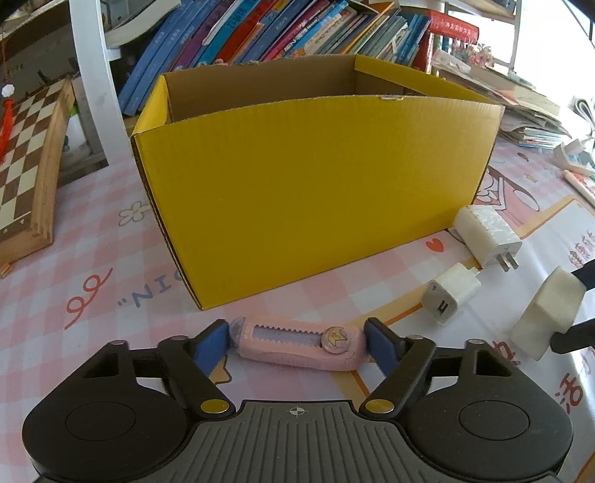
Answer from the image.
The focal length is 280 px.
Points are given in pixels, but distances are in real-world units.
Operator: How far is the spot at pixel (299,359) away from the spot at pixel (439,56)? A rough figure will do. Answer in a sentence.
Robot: Between the spot at pixel (299,359) and the spot at pixel (439,56), the distance is 71cm.
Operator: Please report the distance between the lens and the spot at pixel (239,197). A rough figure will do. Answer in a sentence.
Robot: The spot at pixel (239,197) is at a depth of 12cm.
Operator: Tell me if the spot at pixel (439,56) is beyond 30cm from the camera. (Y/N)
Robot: Y.
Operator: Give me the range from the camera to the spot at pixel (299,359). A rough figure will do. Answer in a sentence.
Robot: The depth of the spot at pixel (299,359) is 14cm.
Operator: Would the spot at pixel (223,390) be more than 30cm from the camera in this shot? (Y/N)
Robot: N.
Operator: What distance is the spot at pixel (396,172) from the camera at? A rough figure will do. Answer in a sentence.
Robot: The spot at pixel (396,172) sits 15cm from the camera.
